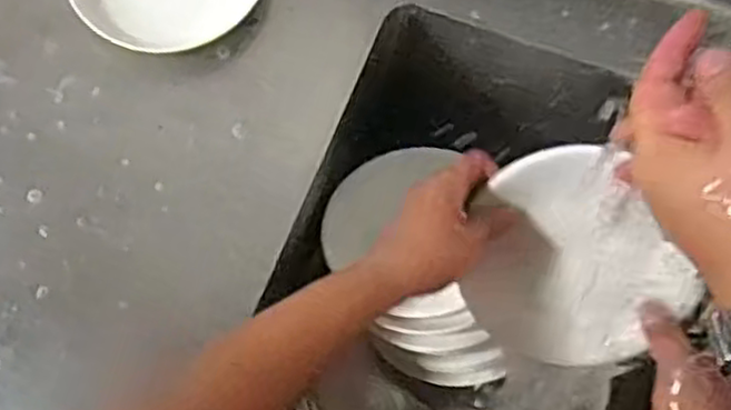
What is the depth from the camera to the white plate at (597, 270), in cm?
50.9
